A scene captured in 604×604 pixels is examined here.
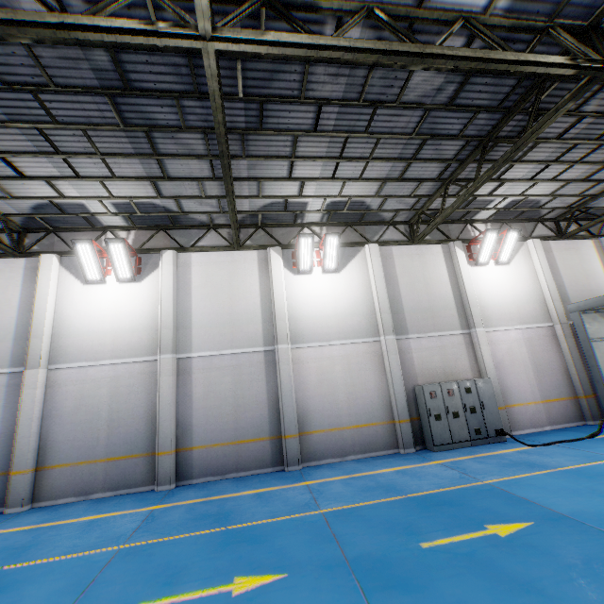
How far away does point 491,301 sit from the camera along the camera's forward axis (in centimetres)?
1291

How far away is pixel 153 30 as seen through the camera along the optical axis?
454 centimetres

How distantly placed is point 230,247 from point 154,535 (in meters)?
8.99

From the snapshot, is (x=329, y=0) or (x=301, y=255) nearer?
(x=329, y=0)

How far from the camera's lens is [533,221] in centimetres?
1440

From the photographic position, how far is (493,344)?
1237cm

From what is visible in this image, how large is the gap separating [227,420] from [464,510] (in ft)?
23.4

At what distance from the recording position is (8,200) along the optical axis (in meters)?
9.52

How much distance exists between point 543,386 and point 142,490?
1513 cm

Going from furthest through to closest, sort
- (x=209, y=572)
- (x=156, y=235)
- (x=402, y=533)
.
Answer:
(x=156, y=235)
(x=402, y=533)
(x=209, y=572)

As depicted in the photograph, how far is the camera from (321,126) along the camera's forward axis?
8.00 meters

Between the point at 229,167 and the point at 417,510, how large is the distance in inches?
361

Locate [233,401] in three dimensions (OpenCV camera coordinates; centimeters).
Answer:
(-236, 343, 1041)

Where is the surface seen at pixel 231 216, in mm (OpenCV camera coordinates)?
(-2226, -2704, 9562)

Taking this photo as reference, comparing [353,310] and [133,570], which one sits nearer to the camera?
[133,570]

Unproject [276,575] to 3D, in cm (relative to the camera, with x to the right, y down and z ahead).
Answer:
(-37, 407, 450)

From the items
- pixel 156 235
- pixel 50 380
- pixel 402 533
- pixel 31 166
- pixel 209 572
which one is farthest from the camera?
pixel 156 235

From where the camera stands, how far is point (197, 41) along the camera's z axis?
4.72m

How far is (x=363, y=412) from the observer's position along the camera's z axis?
10.9 metres

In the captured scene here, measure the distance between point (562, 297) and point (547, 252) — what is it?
220 cm

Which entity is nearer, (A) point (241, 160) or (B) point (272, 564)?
(B) point (272, 564)

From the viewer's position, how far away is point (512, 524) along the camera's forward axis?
5.22 metres

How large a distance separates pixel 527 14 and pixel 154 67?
7454 mm
